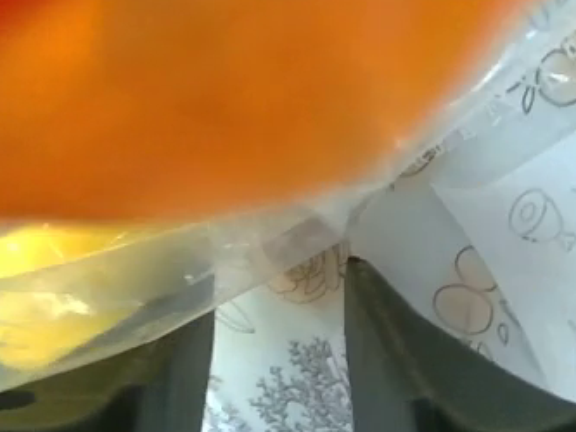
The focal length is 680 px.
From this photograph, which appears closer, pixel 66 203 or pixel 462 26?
pixel 462 26

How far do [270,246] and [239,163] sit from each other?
0.023 meters

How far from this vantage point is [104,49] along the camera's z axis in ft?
0.483

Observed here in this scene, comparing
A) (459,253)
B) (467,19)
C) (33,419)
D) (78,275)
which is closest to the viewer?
(33,419)

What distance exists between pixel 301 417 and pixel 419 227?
66mm

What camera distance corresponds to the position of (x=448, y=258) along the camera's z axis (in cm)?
14.2

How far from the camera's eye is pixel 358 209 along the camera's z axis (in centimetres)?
15.0

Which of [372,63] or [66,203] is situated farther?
[66,203]

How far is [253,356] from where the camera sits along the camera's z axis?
0.182 m

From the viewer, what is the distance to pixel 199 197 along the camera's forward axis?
156 millimetres

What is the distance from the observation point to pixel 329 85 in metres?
0.135

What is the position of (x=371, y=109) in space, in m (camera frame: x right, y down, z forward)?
(0.016, -0.021, 0.134)

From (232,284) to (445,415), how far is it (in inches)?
4.30

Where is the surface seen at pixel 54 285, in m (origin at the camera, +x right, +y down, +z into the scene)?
(-0.060, 0.018, 0.176)

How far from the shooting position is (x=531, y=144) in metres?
0.126

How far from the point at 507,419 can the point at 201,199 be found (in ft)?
0.330

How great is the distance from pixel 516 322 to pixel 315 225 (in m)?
0.047

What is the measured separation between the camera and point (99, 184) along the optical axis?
158 mm

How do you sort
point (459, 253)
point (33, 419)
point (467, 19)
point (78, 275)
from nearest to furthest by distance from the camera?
point (33, 419)
point (467, 19)
point (459, 253)
point (78, 275)

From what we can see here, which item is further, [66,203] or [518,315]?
[66,203]

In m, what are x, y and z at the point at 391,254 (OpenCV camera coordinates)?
(0.023, 0.008, 0.149)

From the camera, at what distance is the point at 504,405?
7.4cm

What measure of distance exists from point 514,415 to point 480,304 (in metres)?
0.074
